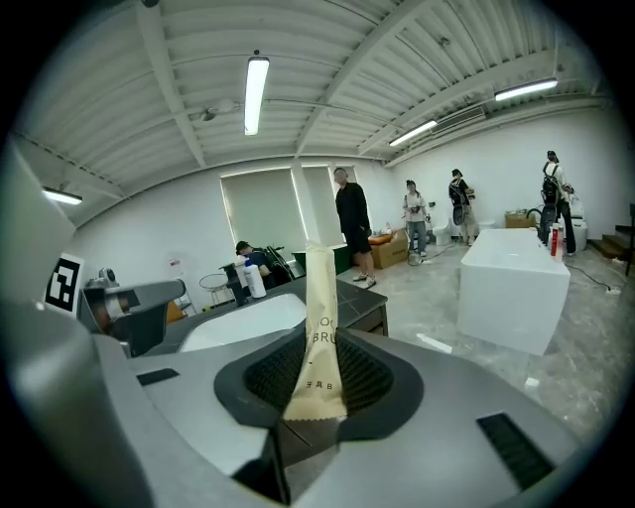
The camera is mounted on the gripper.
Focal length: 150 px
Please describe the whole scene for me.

This is a wide, fisheye view of a white room with a ribbed ceiling and long tube lights. A gripper in the foreground holds a narrow beige packet, with a dark table and a big white block beyond it. Several people are standing around near the far walls, with cardboard boxes and other gear on the grey floor.

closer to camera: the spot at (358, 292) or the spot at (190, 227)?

the spot at (358, 292)

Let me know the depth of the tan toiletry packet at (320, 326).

0.1 m

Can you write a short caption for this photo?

A gripper holds up a slim packet in a bright white workshop while people stand in the background.

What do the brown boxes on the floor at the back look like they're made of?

Cardboard

